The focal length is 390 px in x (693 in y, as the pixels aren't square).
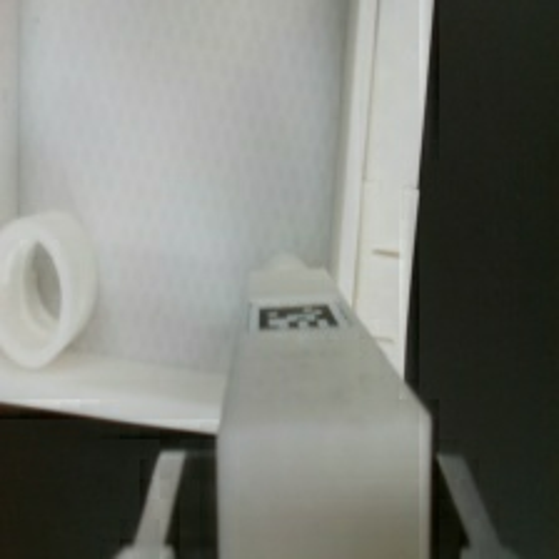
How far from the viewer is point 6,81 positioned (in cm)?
16.3

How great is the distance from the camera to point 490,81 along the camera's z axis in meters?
0.181

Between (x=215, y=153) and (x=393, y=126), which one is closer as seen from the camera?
(x=393, y=126)

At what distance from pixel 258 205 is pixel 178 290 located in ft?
0.140

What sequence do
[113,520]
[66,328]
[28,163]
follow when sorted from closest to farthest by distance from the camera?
[66,328], [28,163], [113,520]

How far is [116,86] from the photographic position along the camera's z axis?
172 mm

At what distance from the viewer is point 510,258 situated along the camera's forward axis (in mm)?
189

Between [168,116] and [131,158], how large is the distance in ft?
0.065

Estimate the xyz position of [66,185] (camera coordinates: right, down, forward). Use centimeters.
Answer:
(-9.6, -2.2, 17.4)

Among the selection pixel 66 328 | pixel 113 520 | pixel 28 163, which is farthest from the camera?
pixel 113 520

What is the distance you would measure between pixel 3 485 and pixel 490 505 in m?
0.239

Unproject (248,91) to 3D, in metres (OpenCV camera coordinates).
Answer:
(-0.016, -0.046, 0.174)

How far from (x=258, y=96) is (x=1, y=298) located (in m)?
0.113

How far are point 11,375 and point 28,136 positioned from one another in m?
0.059

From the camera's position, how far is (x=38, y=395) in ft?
0.511

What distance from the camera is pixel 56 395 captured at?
155 millimetres

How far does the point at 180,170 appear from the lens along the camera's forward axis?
176mm

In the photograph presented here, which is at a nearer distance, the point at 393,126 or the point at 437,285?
the point at 393,126

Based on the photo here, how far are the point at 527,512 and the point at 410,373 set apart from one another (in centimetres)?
7.6

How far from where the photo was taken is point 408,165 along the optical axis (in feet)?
0.514

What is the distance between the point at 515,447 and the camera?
197 millimetres

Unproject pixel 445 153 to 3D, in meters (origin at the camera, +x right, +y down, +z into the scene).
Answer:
(0.075, -0.032, 0.182)

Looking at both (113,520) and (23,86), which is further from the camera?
(113,520)
